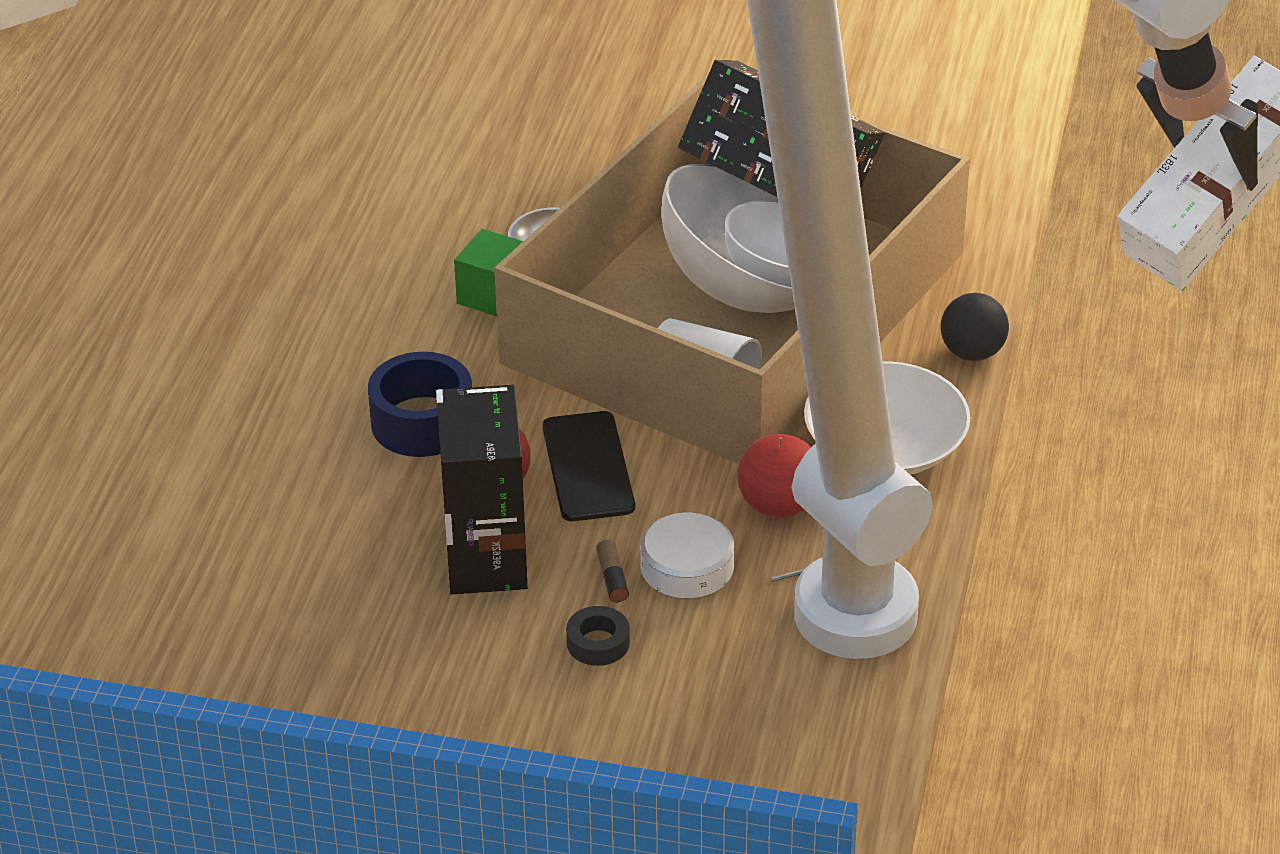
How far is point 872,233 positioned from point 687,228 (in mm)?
283

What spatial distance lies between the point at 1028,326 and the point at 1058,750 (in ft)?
2.750

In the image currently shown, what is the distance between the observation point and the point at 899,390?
9.651ft

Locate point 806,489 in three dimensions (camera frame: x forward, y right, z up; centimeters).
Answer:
(263.4, 14.3, -5.4)

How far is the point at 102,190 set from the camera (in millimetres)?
3231

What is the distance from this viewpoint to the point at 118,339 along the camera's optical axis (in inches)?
119.80

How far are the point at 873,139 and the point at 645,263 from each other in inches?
10.82

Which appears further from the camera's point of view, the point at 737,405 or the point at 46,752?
the point at 737,405

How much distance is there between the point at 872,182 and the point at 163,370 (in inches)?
29.38

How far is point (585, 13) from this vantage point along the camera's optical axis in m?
3.476

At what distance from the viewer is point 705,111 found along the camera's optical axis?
3046mm

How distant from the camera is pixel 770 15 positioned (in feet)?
7.286

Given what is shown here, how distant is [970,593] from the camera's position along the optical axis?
4031 millimetres

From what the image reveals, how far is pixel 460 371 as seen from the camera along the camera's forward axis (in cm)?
292.6

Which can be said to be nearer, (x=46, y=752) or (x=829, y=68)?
(x=46, y=752)

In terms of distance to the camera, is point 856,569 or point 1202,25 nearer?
point 1202,25

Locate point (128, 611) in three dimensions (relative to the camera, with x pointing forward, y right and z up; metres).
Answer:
(2.752, -0.460, -0.166)

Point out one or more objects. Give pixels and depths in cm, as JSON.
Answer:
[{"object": "can", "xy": [687, 555], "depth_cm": 274.9}, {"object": "box", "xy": [482, 489], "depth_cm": 268.3}]
